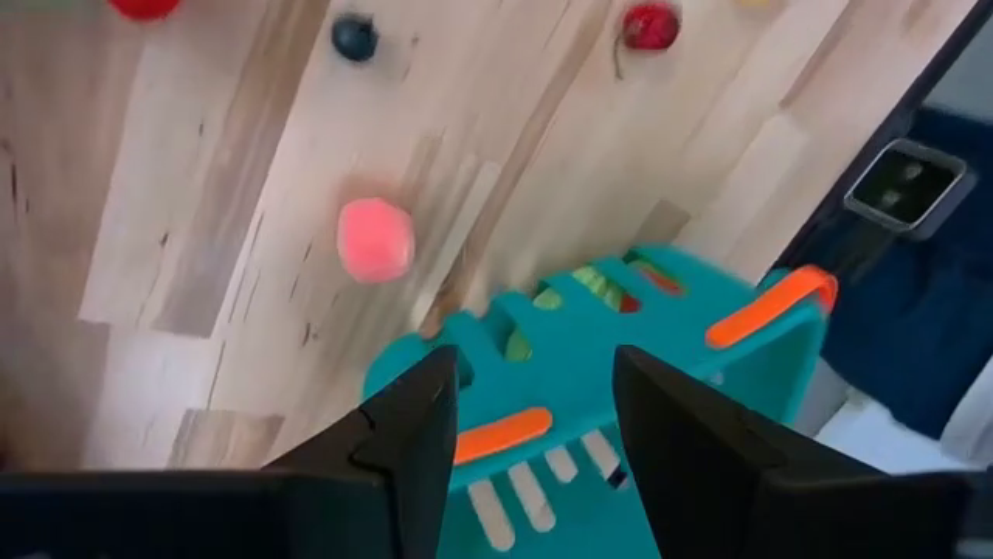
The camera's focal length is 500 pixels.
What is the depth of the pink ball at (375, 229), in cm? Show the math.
Physical span ≈ 3.2 cm
Opposite edges: (375, 197), (375, 281)
Apparent span = 281 − 197 = 84 px
Depth = focal length × physical span / apparent span = 500 × 3.2 / 84 = 19.0 cm
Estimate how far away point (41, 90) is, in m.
0.146
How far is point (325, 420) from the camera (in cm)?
26.0
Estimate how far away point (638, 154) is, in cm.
24.7
